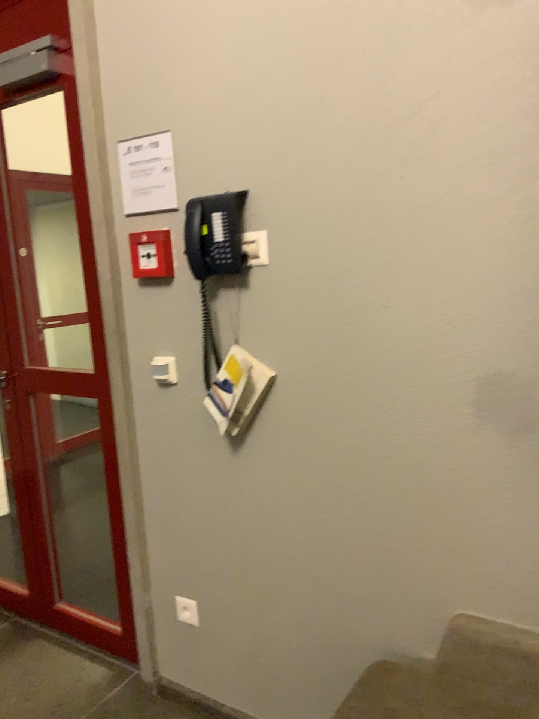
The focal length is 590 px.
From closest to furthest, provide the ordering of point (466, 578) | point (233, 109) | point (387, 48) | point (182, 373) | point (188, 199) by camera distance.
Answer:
point (387, 48), point (466, 578), point (233, 109), point (188, 199), point (182, 373)

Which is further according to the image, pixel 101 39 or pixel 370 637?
pixel 101 39

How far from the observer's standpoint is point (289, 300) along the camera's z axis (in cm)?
154

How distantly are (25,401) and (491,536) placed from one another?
1.77 m

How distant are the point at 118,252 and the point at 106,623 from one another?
1448mm

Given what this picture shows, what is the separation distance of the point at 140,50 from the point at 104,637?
2.05 meters

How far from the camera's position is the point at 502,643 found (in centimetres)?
133

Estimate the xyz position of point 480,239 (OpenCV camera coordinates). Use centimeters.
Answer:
(45, -24, 125)

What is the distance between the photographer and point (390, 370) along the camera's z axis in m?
1.41

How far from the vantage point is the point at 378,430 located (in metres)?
1.46

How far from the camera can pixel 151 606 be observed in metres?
2.03

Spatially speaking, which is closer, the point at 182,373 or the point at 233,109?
the point at 233,109

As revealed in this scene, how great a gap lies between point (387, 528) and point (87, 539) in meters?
1.39

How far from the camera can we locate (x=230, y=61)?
152 cm

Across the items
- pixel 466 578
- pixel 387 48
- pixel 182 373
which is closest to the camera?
pixel 387 48

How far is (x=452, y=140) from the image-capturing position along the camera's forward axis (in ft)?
4.11

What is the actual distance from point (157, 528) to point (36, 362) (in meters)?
0.85

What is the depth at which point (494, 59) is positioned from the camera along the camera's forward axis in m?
1.18

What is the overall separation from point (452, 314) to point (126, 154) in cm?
106

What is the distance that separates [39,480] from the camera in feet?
7.87

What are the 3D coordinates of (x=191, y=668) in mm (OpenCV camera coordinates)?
(-257, 1050, 1970)

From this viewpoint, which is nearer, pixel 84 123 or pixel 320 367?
pixel 320 367

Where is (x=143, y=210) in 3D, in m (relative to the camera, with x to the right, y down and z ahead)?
(-0.37, -0.42, 1.75)
